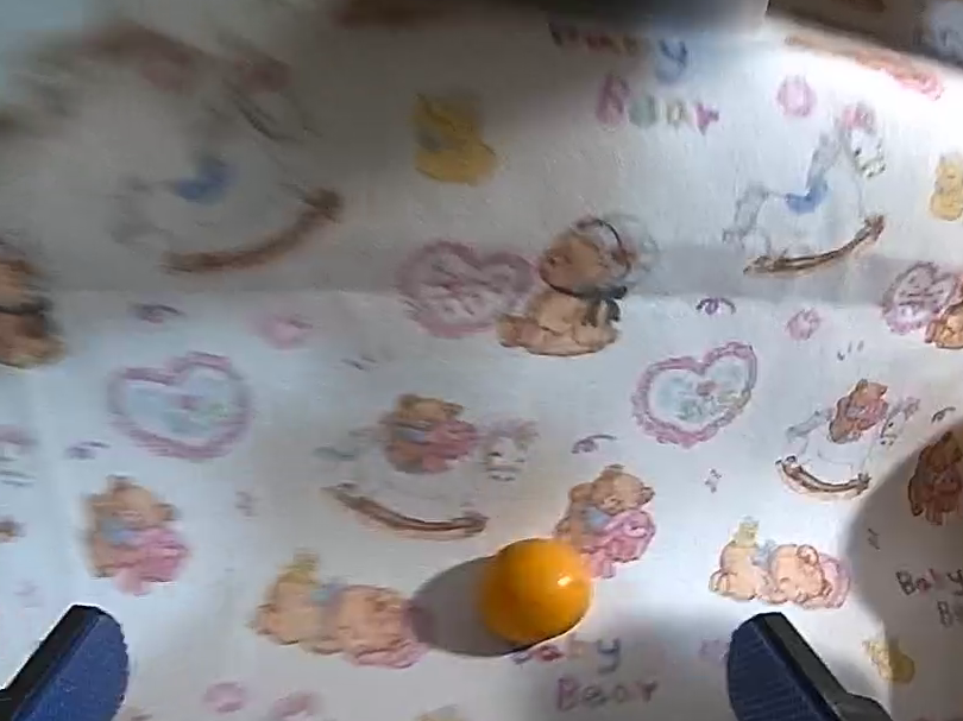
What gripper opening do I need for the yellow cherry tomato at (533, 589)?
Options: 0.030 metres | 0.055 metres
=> 0.030 metres
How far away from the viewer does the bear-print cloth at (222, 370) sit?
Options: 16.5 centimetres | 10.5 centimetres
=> 16.5 centimetres
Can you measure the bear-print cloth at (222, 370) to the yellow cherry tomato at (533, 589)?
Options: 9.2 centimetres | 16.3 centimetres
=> 9.2 centimetres
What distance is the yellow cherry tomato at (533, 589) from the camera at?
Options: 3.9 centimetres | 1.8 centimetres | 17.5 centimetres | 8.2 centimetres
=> 17.5 centimetres
